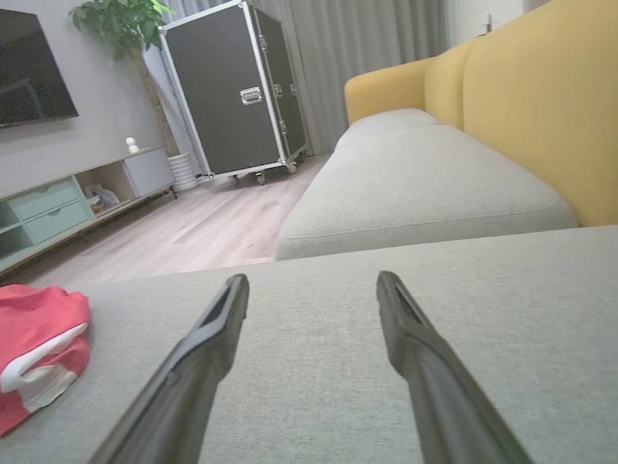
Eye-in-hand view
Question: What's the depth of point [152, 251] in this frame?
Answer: 179.6 centimetres

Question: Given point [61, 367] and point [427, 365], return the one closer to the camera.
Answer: point [427, 365]

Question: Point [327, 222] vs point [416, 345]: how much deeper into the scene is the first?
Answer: 55.8 centimetres

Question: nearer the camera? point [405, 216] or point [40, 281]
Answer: point [405, 216]

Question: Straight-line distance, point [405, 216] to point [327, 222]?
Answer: 14.8 centimetres

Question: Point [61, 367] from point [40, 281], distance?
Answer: 197.7 centimetres

